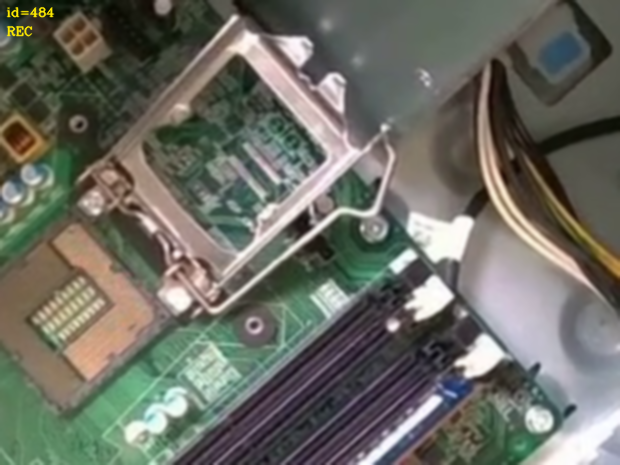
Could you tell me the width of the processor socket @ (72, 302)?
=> about 4cm
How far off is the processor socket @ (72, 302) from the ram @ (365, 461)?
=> about 9cm
